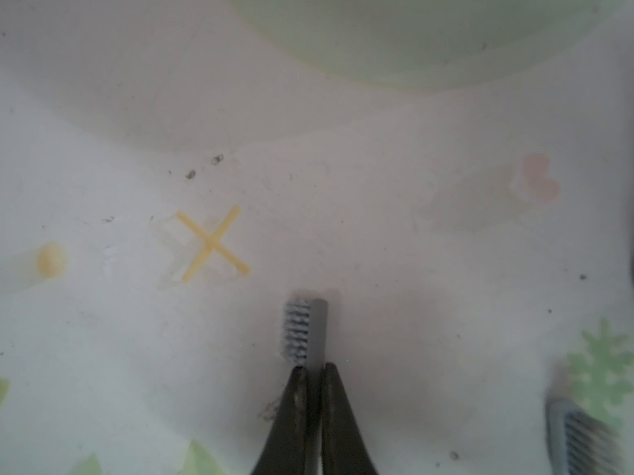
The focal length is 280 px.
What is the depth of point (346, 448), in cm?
6.2
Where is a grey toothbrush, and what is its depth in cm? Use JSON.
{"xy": [584, 449], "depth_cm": 8.3}
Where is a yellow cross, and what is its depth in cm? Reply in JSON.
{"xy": [211, 240], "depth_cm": 10.1}
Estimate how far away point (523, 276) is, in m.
0.094
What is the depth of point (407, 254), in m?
0.097
